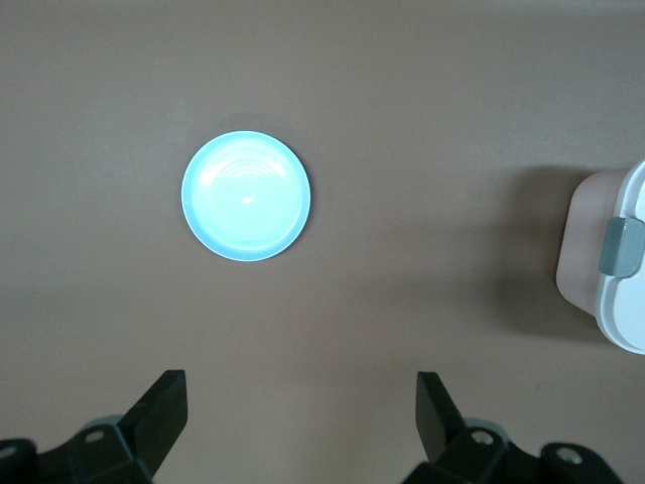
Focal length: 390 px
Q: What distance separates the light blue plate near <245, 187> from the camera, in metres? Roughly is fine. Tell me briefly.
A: The light blue plate near <245, 187> appears at a camera distance of 0.57 m.
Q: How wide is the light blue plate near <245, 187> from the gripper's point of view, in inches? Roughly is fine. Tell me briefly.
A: The width across the light blue plate near <245, 187> works out to 7 in.
